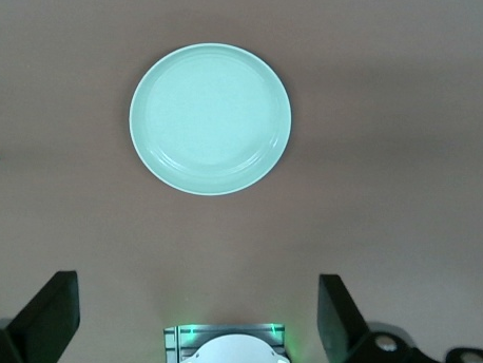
- Work out how far the green plate is from the camera's viewpoint.
- Looks like 20.5 inches.
- Can you estimate how wide the green plate actually is?
- My estimate is 7.8 inches.
